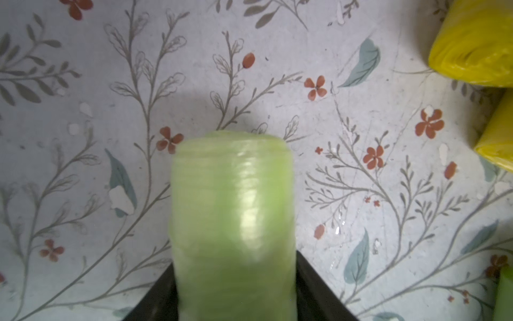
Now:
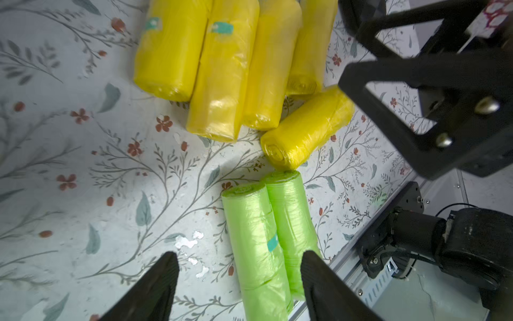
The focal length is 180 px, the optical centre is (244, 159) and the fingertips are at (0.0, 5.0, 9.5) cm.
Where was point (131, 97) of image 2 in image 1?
[393, 68]
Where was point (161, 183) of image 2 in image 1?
[396, 225]
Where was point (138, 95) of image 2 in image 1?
[405, 65]
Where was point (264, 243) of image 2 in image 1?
out of view
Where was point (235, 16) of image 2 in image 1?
out of view
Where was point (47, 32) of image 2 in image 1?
out of view
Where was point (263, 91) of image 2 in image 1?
out of view
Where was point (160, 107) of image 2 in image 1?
[433, 93]
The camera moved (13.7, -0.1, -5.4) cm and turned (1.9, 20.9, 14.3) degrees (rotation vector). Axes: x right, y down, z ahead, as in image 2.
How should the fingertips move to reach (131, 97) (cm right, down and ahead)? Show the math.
Same point in image 1: (393, 68)
Lens distortion: small
Without the rotation = (393, 68) rotated by (-1.9, -20.9, -14.3) degrees = (284, 70)
Parallax in x = 284 - 131 = 153 px
Pixels from centre = 284 - 244 = 40 px
Depth = (focal length · move right - pixels from centre · move ahead) / parallax = (180 · 13.7 - 40 · (-5.4)) / 153 = (2466 - (-216)) / 153 = 2682 / 153 = 17.5 cm
Right of the camera ≈ -10.9 cm
Down from the camera ≈ -5.6 cm
Offset = (right, down, depth) - fingertips = (-10.9, -5.6, 17.5) - (0.0, 5.0, 9.5) = (-10.9, -10.6, 8.0) cm
Would the fingertips close on that exact spot? no
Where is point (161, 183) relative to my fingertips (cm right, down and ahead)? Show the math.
Same point in image 1: (396, 225)
Lens distortion: small
Without the rotation = (396, 225) rotated by (-1.9, -20.9, -14.3) degrees = (317, 193)
Parallax in x = 317 - 161 = 156 px
Pixels from centre = 317 - 244 = 73 px
Depth = (focal length · move right - pixels from centre · move ahead) / parallax = (180 · 13.7 - 73 · (-5.4)) / 156 = (2466 - (-394.2)) / 156 = 2860.2 / 156 = 18.3 cm
Right of the camera = (x - centre x) · depth / focal length = (161 - 244) · 18.3 / 180 = -8.4 cm
Down from the camera = (y - centre y) · depth / focal length = (183 - 159) · 18.3 / 180 = 2.4 cm
Offset = (right, down, depth) - fingertips = (-8.4, 2.4, 18.3) - (0.0, 5.0, 9.5) = (-8.4, -2.6, 8.8) cm
Would the fingertips close on that exact spot? no
